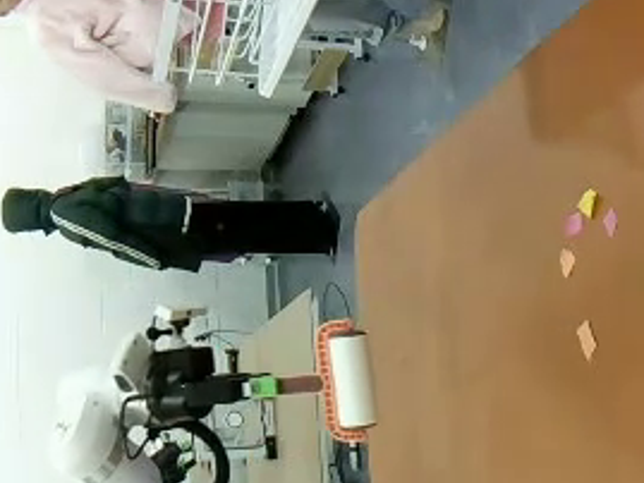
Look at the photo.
> Is the spot at pixel (451,400) less than 2000 millimeters from the camera?
Yes.
> how far is the spot at pixel (535,350) from the scraps located at (573,223) in real life
In millimeters, please.
158 millimeters.
> Quick sanity check: the scraps located at (573,223) more than 400 millimeters out from the camera?
Yes.
